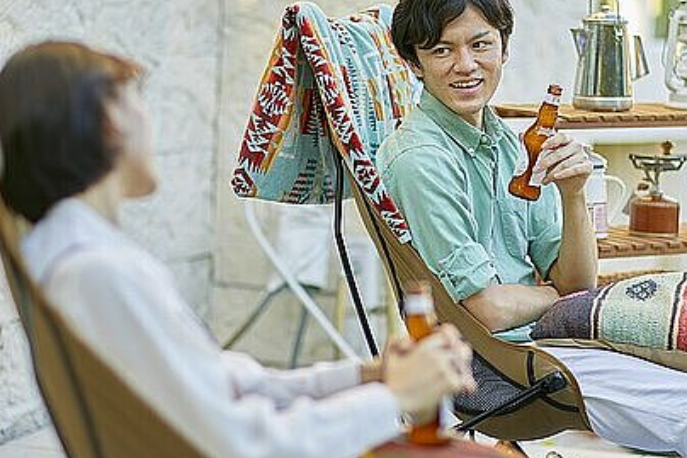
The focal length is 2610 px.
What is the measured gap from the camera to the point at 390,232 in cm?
493

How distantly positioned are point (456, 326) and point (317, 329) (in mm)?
3084

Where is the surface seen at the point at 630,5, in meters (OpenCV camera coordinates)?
(1.08, -0.84, 9.81)

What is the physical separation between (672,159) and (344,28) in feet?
3.90

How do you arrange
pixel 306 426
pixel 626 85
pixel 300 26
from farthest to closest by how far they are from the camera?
1. pixel 626 85
2. pixel 300 26
3. pixel 306 426

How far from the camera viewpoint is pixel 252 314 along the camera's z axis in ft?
25.9

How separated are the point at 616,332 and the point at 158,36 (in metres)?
3.02

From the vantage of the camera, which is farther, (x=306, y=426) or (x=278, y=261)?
(x=278, y=261)

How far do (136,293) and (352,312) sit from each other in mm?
4952

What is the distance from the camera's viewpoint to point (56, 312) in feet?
9.93

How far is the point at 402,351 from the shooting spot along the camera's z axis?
325cm

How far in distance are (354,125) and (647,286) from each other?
0.65m

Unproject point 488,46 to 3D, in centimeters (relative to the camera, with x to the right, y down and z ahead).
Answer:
(28, -35, 505)

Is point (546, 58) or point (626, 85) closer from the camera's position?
point (626, 85)

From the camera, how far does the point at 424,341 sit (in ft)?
10.7

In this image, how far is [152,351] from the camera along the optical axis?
9.71ft

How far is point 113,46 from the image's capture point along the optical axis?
7319 mm

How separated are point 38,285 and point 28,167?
149 mm

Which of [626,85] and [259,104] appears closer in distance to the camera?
[259,104]

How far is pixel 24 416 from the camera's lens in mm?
6878

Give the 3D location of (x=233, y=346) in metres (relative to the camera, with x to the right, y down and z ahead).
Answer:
(-0.34, 0.36, 8.10)

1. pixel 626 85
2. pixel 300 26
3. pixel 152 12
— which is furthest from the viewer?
pixel 152 12

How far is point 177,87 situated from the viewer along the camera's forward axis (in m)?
7.79
